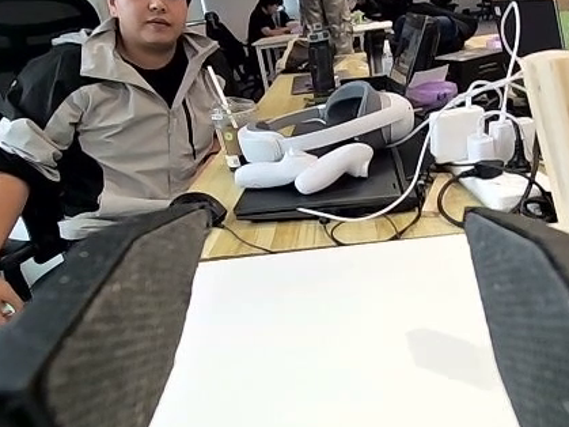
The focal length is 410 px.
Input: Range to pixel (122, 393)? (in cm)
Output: 6.9
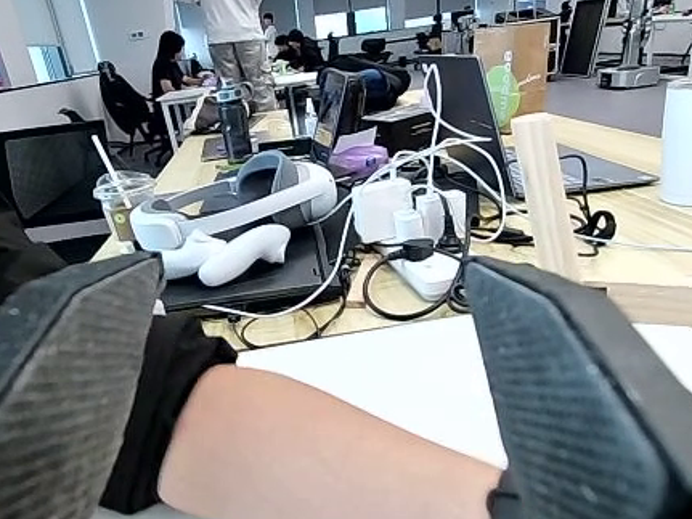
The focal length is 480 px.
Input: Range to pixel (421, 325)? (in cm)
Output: 50.7
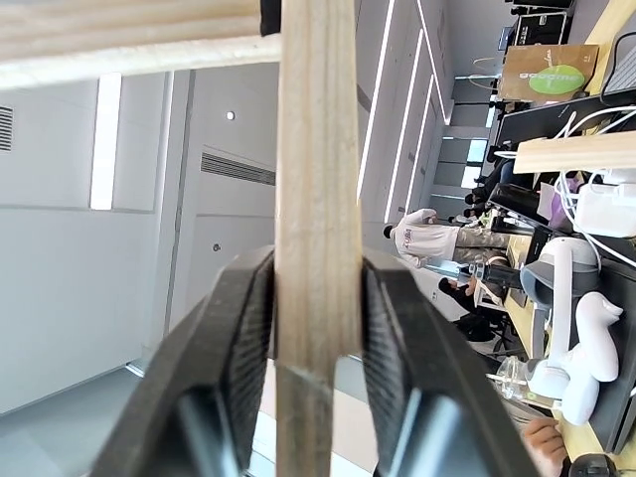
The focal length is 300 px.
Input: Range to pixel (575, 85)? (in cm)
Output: 101.6
